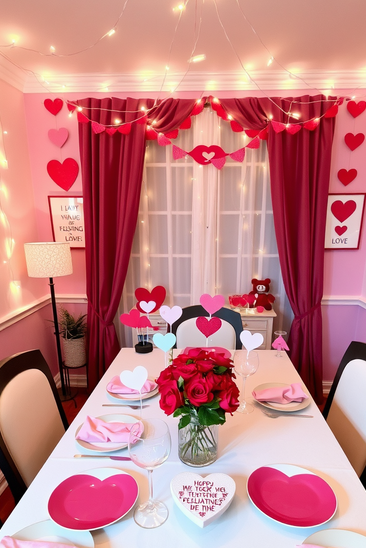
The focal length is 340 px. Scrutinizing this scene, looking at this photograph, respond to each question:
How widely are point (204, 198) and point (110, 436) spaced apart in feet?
6.49

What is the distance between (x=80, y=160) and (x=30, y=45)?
719 millimetres

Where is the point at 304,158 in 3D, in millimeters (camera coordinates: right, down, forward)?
(865, -805, 2462)

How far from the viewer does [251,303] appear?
8.71ft

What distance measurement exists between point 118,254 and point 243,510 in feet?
6.73

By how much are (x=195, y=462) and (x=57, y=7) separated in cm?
215

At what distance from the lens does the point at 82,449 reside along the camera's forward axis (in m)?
1.09

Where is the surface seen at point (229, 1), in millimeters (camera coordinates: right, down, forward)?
(223, -1289, 1741)

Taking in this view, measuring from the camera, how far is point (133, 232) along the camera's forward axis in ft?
8.53

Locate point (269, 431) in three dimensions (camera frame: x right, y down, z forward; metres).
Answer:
(0.31, 0.58, 1.17)

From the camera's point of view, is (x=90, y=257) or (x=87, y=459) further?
(x=90, y=257)

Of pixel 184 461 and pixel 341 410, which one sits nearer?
pixel 184 461

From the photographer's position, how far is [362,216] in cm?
261

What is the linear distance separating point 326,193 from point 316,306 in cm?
84

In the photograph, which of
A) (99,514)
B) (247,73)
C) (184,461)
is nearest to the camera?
(99,514)

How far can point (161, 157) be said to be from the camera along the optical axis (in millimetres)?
2700

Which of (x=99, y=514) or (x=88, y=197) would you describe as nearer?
(x=99, y=514)

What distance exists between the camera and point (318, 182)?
99.0 inches

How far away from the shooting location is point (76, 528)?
78cm

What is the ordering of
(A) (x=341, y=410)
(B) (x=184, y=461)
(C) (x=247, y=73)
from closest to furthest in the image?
(B) (x=184, y=461)
(A) (x=341, y=410)
(C) (x=247, y=73)

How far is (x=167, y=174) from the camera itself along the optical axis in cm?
271

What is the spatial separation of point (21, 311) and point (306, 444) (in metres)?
2.04

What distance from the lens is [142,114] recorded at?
8.36ft
